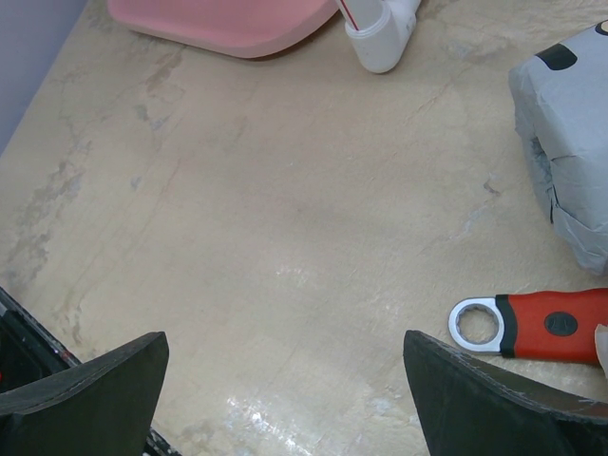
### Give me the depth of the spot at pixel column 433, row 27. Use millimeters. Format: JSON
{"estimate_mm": 326}

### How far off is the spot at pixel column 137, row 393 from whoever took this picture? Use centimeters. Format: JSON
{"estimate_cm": 11.2}

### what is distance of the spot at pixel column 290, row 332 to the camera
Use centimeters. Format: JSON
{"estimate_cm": 29.3}

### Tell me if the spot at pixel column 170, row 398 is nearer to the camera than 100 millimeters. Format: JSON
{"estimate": false}

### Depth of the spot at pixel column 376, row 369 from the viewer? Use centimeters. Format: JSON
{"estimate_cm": 25.9}

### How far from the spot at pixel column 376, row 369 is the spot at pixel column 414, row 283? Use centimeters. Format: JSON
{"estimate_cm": 5.9}

